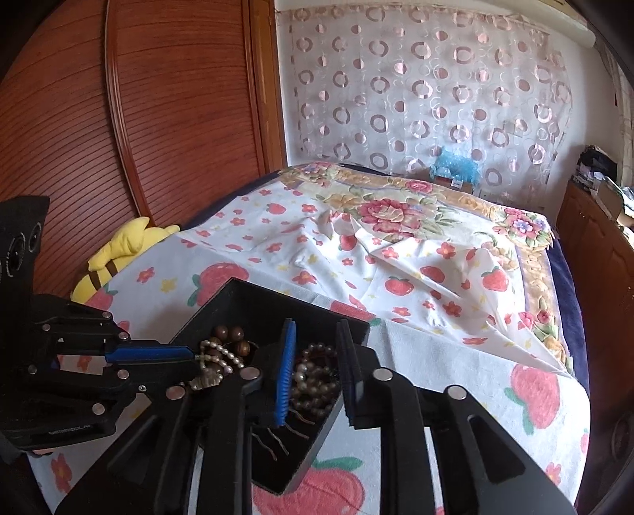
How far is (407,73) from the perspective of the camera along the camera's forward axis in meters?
1.25

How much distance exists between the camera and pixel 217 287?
281 millimetres

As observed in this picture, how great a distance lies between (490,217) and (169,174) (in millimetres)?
1376

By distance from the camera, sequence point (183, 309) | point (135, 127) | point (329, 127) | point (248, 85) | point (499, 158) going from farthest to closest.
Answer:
point (329, 127)
point (499, 158)
point (248, 85)
point (135, 127)
point (183, 309)

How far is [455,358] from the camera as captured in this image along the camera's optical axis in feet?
0.62

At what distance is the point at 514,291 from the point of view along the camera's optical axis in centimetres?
57.4

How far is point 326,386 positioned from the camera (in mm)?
165

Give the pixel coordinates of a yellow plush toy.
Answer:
[119, 250]

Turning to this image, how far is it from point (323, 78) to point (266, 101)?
0.51 meters

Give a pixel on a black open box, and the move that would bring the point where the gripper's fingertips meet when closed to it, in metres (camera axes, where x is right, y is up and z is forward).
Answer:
(238, 289), offset (-0.070, 0.016, 0.078)

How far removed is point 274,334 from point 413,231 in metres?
0.76

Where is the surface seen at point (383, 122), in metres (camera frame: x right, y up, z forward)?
(0.517, 1.114, 1.590)

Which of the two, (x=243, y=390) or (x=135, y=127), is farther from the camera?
(x=135, y=127)

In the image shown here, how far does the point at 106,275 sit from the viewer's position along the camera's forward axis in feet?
1.50

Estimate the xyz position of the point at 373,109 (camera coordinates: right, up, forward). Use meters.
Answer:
(0.438, 1.211, 1.564)

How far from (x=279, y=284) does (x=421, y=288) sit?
462 millimetres

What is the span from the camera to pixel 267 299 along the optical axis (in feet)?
0.64

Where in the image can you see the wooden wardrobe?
(119,119)

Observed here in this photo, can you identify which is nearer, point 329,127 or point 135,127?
point 135,127

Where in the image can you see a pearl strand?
(222, 357)

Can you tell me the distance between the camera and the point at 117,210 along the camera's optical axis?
64.9 cm
